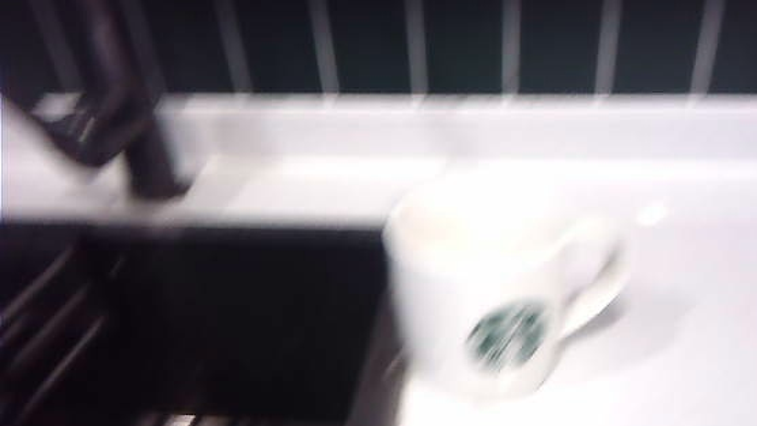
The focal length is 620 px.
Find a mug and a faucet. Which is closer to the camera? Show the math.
Mug: pixel (487, 308), depth: about 26.9 cm
Faucet: pixel (110, 123), depth: about 44.2 cm
Comparison: 26.9 < 44.2
Closer to the camera: mug
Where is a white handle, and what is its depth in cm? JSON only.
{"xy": [590, 232], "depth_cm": 31.1}
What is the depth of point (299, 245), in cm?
44.8
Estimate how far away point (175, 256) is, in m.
0.459
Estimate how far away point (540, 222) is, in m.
0.307
